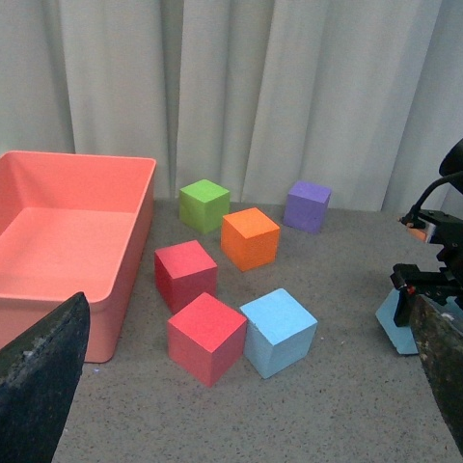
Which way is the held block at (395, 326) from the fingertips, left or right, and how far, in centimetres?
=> right 20 cm
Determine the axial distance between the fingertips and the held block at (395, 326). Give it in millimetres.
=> approx. 245 mm
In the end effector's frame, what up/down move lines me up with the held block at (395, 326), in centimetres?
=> down 24 cm
